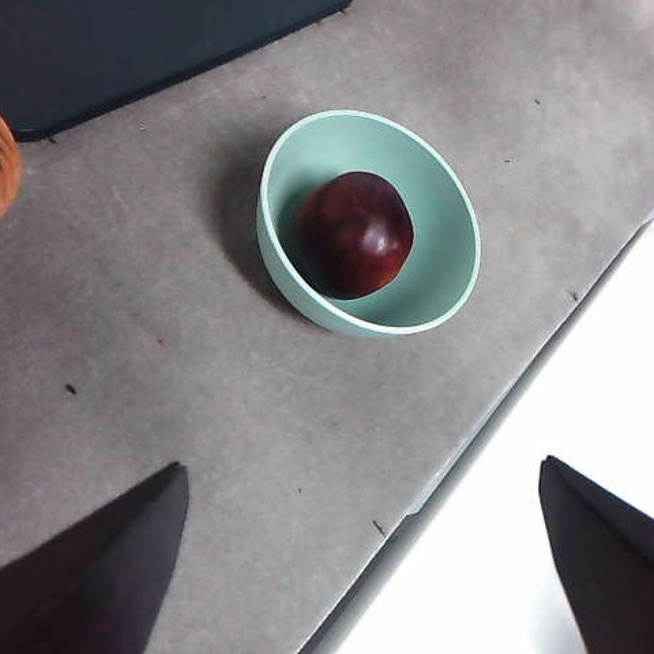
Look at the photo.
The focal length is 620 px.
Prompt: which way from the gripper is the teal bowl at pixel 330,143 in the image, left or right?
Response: Left

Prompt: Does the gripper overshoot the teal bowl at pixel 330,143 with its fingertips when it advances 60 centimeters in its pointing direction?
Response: Yes

